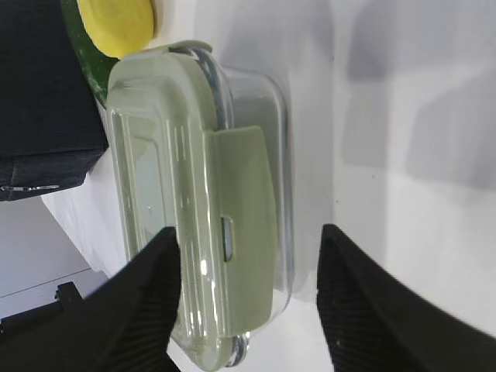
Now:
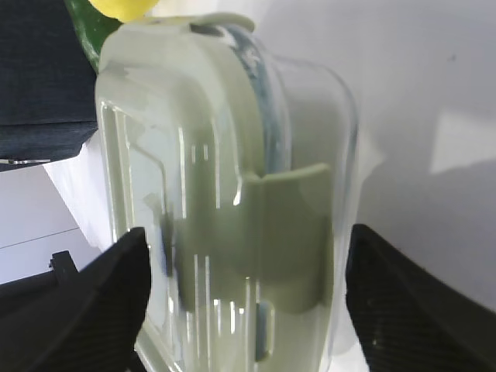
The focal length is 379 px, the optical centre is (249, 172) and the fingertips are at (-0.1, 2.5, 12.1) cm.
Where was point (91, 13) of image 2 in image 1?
[96, 56]
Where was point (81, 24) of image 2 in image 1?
[88, 65]
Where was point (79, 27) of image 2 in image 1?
[86, 68]
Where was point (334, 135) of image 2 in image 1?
[270, 118]
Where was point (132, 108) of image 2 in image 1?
[133, 108]
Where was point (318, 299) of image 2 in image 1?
[266, 217]
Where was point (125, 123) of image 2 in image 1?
[128, 122]
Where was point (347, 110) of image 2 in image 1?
[278, 100]
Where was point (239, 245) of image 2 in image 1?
[205, 176]
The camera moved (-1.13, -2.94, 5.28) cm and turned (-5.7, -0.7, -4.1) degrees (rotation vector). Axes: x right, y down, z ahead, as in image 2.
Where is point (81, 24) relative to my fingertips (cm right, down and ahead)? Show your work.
Same point in image 1: (88, 65)
Lens distortion: small
Without the rotation = (88, 65) rotated by (5.7, 0.7, 4.1) degrees = (97, 12)
Parallax in x = 97 - 81 = 16 px
Pixels from centre = 97 - 249 = -152 px
Depth = (focal length * move right - pixels from centre * move ahead) / parallax = (379 * (-1.13) - (-152) * 5.28) / 16 = (-428.27 - (-802.56)) / 16 = 374.29 / 16 = 23.4 cm
Right of the camera ~ -10.3 cm
Down from the camera ~ -9.0 cm
Offset = (right, down, depth) - fingertips = (-10.3, -9.0, 23.4) - (-0.1, 2.5, 12.1) = (-10.2, -11.5, 11.3) cm
Between the fingers? no
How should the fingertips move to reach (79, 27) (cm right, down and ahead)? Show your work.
Same point in image 1: (86, 68)
Lens distortion: small
Without the rotation = (86, 68) rotated by (5.7, 0.7, 4.1) degrees = (95, 15)
Parallax in x = 95 - 79 = 16 px
Pixels from centre = 95 - 249 = -154 px
Depth = (focal length * move right - pixels from centre * move ahead) / parallax = (379 * (-1.13) - (-154) * 5.28) / 16 = (-428.27 - (-813.12)) / 16 = 384.85 / 16 = 24.1 cm
Right of the camera ~ -10.7 cm
Down from the camera ~ -9.1 cm
Offset = (right, down, depth) - fingertips = (-10.7, -9.1, 24.1) - (-0.1, 2.5, 12.1) = (-10.6, -11.6, 12.0) cm
Between the fingers? no
